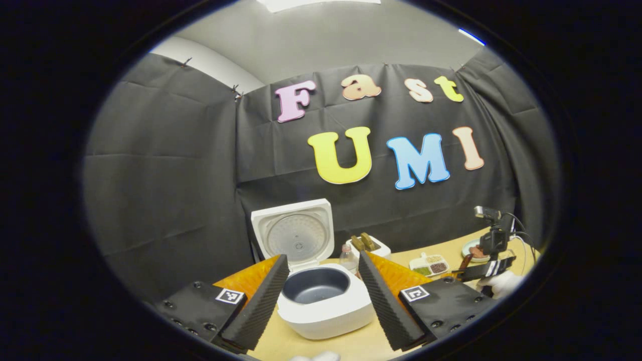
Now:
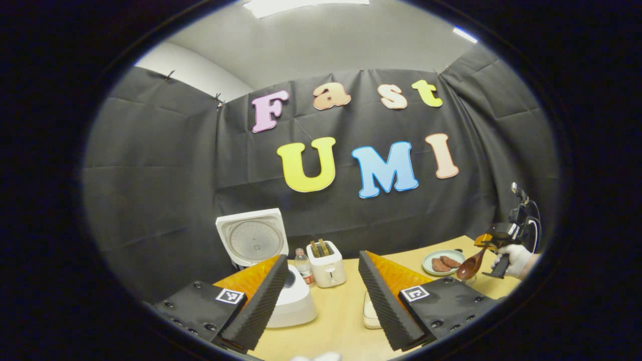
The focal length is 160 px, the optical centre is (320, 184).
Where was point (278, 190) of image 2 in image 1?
[309, 183]
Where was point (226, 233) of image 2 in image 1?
[263, 229]
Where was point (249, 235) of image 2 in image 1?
[291, 231]
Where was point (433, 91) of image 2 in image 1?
[454, 87]
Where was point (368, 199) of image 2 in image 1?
[405, 190]
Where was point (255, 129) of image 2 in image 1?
[280, 119]
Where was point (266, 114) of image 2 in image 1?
[292, 103]
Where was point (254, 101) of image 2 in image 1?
[277, 91]
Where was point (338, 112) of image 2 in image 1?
[369, 103]
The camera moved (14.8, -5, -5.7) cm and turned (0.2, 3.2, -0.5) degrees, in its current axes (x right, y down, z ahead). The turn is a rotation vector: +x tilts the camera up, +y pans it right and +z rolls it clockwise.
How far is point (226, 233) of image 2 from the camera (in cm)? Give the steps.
In image 1: (263, 229)
Lens distortion: too large to triangulate
Depth by eye ≈ 48.7 cm
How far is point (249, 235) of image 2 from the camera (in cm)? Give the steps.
In image 1: (291, 231)
Lens distortion: too large to triangulate
Depth by eye ≈ 53.5 cm
